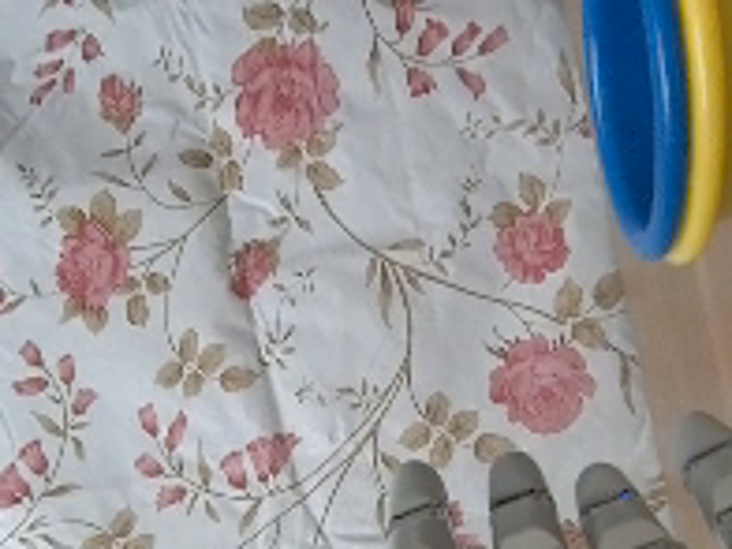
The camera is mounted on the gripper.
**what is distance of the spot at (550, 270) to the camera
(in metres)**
0.545 m

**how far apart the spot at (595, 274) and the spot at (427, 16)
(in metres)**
0.215 m

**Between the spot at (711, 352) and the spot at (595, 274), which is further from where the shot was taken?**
The spot at (595, 274)

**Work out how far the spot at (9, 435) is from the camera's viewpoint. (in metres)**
0.596 m

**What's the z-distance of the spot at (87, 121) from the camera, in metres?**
0.665 m

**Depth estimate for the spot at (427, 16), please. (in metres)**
0.627 m

